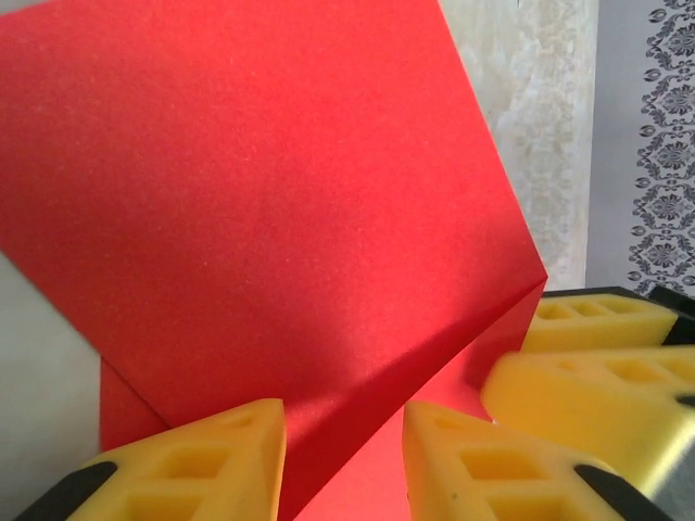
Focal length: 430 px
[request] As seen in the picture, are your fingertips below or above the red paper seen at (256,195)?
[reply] Below.
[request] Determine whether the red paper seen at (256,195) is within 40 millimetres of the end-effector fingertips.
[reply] No.
